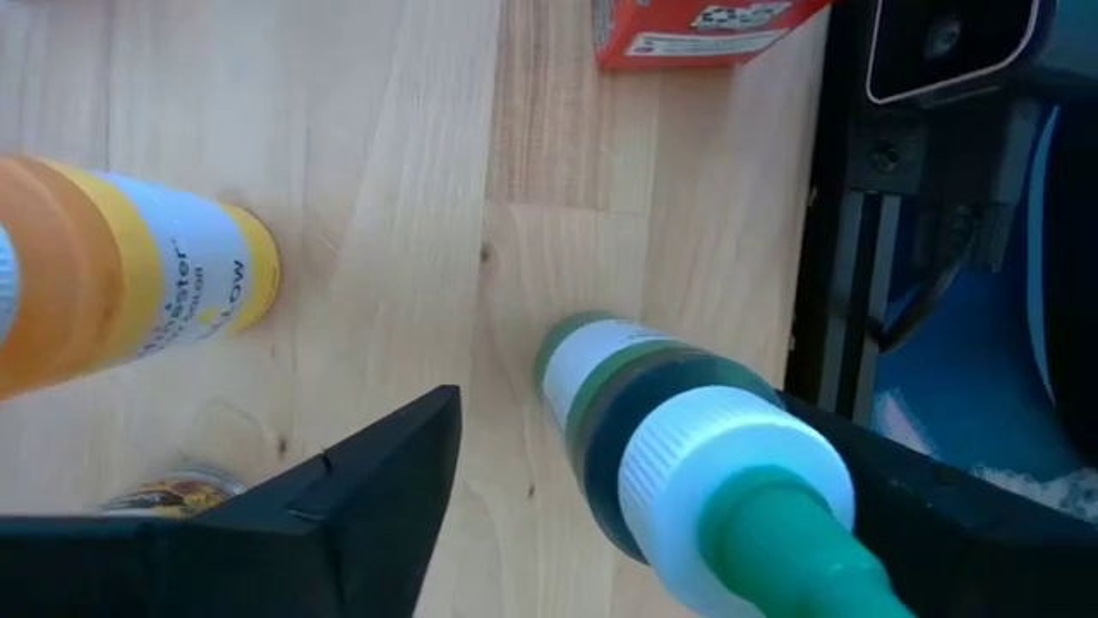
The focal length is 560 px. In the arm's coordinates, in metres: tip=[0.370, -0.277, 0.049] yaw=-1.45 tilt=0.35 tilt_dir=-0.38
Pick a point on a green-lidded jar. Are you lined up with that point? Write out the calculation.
Green-lidded jar: at (714, 481)
Where the gripper would land: (605, 411)
Gap right in the picture ≈ 0.002 m
Gap up in the picture ≈ 0.001 m
Picture right, in the arm's axes = (cos(yaw), sin(yaw)) = (cos(-1.45), sin(-1.45)) = (0.121, -0.993)
Picture up, in the arm's axes = (-sin(yaw), cos(yaw)) = (0.993, 0.121)
Move = gap right × picture right + gap up × picture up = 0.002 × (0.121, -0.993) + 0.001 × (0.993, 0.121) = (0.001, -0.002) m
Target = tip + move = (0.370, -0.277) + (0.001, -0.002) = (0.371, -0.279) m
Distance to move = √(0.001² + (-0.002)²) = 0.002 m
Lined up (within 0.02 m)? 0.002 < 0.02, so yes
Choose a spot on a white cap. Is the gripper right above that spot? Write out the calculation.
White cap: at (714, 431)
Where the gripper would land: (605, 411)
Gap right in the picture ≈ 0.002 m
Gap up in the picture ≈ 0.006 m, after correcting for the viewing angle (in raw pixels, the point is below the landing spot)
Picture right, in the arm's axes = (cos(yaw), sin(yaw)) = (cos(-1.45), sin(-1.45)) = (0.121, -0.993)
Picture up, in the arm's axes = (-sin(yaw), cos(yaw)) = (0.993, 0.121)
Move = gap right × picture right + gap up × picture up = 0.002 × (0.121, -0.993) + 0.006 × (0.993, 0.121) = (0.006, -0.001) m
Target = tip + move = (0.370, -0.277) + (0.006, -0.001) = (0.376, -0.278) m
Distance to move = √(0.006² + (-0.001)²) = 0.006 m
Lined up (within 0.02 m)? 0.006 < 0.02, so yes
